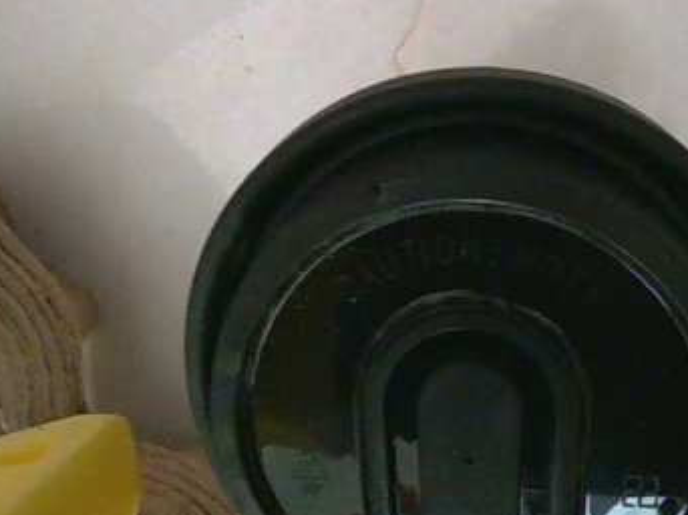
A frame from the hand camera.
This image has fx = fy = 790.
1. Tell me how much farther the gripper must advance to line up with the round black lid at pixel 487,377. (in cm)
0.7 centimeters.
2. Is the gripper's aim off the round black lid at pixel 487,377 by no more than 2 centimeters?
Yes.
